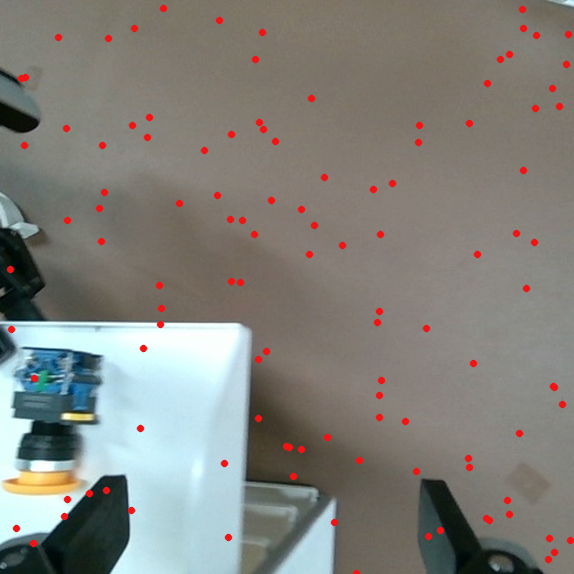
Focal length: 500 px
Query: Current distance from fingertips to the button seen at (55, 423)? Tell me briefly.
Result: Straight-line range from the fingertips to the button seen at (55, 423): 0.170 meters.
